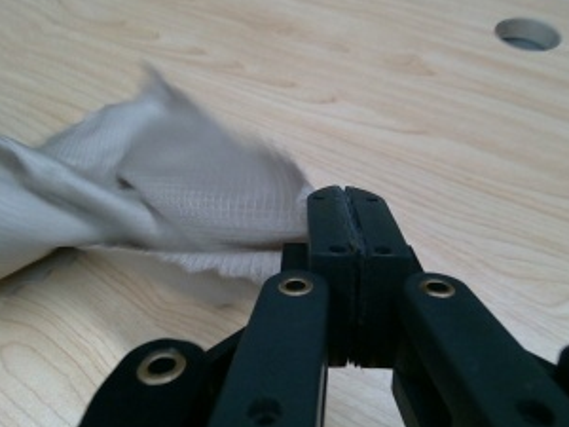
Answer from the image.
nearest pick (the point at (145, 6), the point at (444, 281)) - the point at (444, 281)
lens-to-point at (304, 126) distance - 26 cm
the point at (509, 169) observed depth - 23 cm
camera-to-point at (537, 12) distance - 33 cm
the point at (294, 333) to the point at (444, 281) dist - 3 cm
